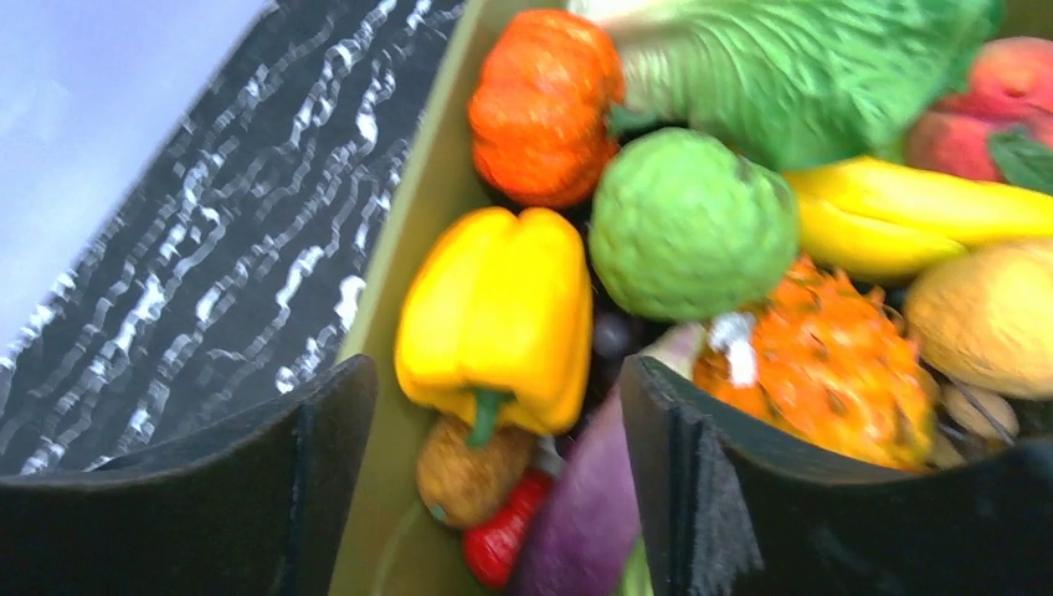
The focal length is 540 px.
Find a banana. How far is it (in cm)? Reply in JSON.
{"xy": [893, 217], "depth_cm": 21.9}
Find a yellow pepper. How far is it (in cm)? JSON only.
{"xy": [494, 325], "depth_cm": 18.3}
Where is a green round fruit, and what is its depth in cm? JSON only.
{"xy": [692, 235], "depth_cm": 17.2}
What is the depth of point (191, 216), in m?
0.447
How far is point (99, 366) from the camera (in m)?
0.433
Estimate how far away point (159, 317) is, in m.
0.430
